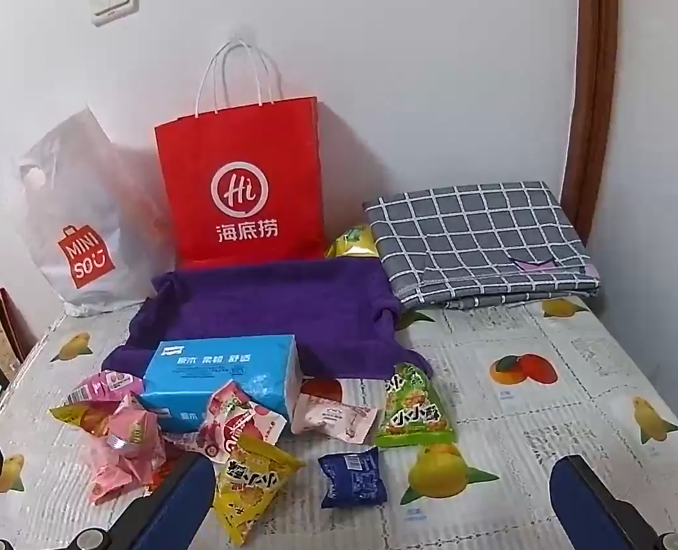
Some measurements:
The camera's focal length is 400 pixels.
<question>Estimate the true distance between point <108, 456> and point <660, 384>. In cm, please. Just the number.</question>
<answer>76.0</answer>
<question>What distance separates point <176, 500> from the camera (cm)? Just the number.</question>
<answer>8.0</answer>
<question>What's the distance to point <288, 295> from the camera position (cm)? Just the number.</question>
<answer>56.6</answer>
